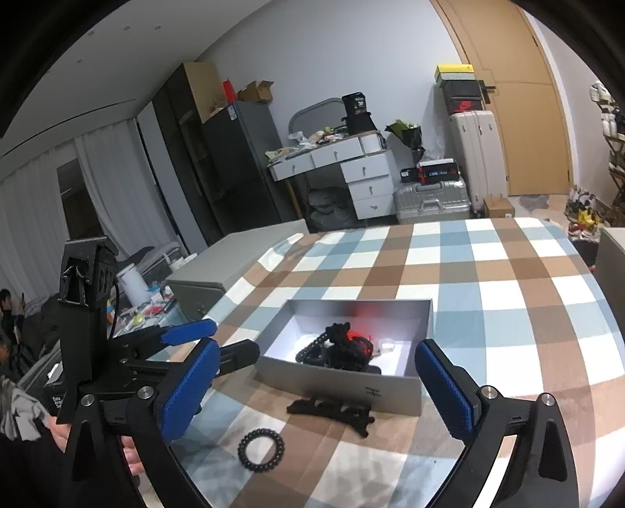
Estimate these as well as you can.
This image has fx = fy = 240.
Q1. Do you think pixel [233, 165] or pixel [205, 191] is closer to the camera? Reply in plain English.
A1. It's pixel [233, 165].

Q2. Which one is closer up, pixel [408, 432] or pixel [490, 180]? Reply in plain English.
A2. Going with pixel [408, 432].

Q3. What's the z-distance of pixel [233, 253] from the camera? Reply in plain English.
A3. Roughly 2.2 ft.

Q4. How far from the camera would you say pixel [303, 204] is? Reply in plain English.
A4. Approximately 7.2 ft.

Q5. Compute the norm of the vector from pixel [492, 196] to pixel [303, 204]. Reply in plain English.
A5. Just about 5.3 ft.

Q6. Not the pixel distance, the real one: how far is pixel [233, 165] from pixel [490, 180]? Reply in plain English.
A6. Straight line: 6.9 ft.

